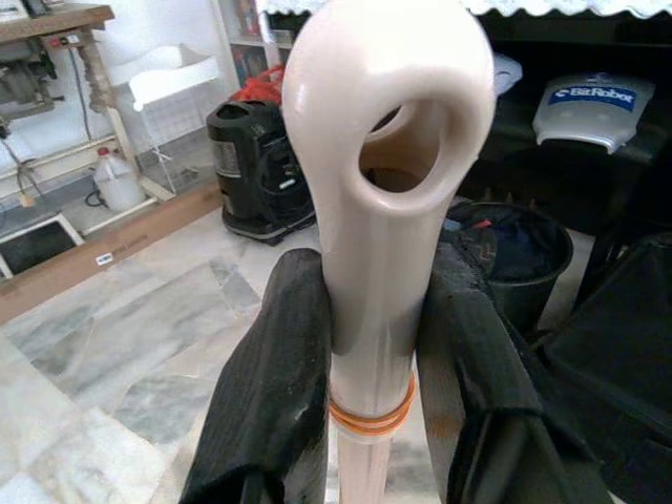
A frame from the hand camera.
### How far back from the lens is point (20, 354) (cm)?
114.1 cm

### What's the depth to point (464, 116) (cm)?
6.1 cm

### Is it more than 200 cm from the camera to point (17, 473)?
nope

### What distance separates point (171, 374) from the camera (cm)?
103.1 cm

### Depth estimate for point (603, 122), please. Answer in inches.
29.9 in

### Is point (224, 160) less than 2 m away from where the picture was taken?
yep

